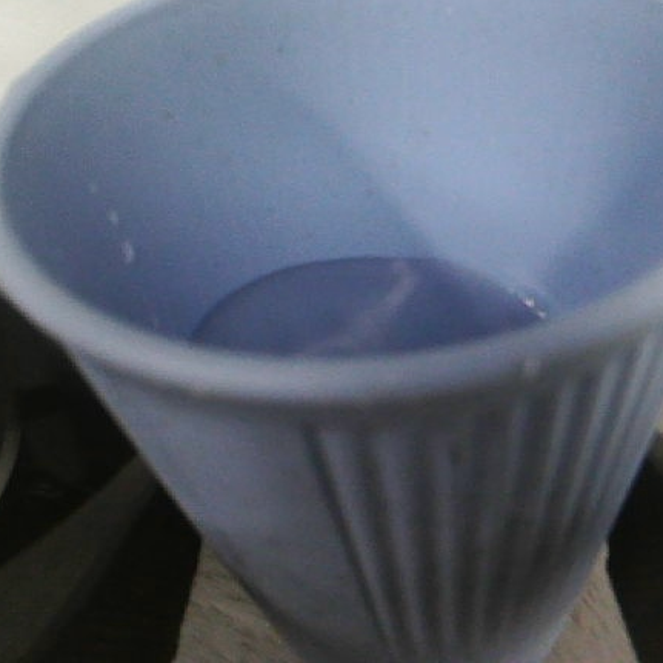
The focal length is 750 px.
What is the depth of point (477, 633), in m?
0.09
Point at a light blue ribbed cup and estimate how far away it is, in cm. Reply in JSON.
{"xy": [373, 126], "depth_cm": 12.2}
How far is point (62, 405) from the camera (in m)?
0.32
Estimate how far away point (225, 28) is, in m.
0.11
